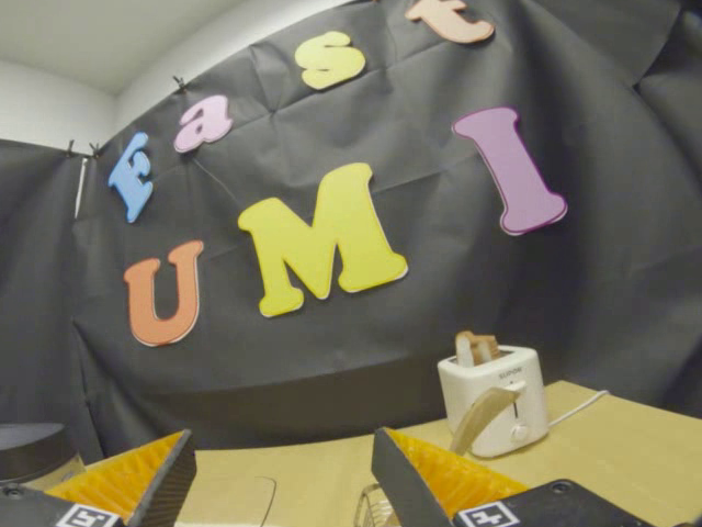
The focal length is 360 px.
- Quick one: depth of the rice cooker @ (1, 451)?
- 16.5 centimeters
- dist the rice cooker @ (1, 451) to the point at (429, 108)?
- 99.7 centimeters
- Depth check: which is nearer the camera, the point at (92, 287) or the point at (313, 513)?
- the point at (313, 513)
